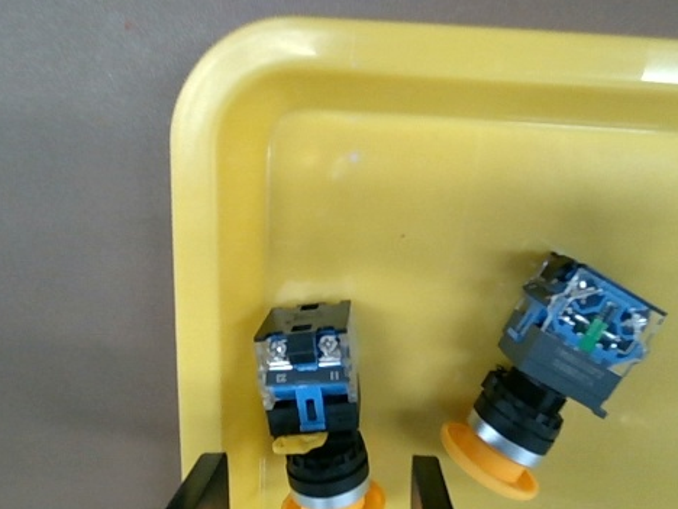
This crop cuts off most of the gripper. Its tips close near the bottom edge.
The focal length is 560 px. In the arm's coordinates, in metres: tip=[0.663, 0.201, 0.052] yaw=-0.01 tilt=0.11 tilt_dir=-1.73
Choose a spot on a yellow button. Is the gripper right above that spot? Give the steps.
Yellow button: pixel (313, 411)
Going straight down, the gripper lands at: (328, 443)
Offset right in the image ~ -0.005 m
Offset up in the image ~ 0.013 m
Image right, in the arm's axes = (cos(yaw), sin(yaw)) = (cos(-0.01), sin(-0.01)) = (1.000, -0.010)
Image up, in the arm's axes = (-sin(yaw), cos(yaw)) = (0.010, 1.000)
Move = offset right * image right + offset up * image up = -0.005 * (1.000, -0.010) + 0.013 * (0.010, 1.000) = (-0.005, 0.013) m
Goal = tip + move = (0.663, 0.201) + (-0.005, 0.013) = (0.658, 0.214) m
Length of the move = sqrt((-0.005)**2 + 0.013**2) = 0.014 m
Lined up (within 0.02 m)? 0.014 < 0.02, so yes
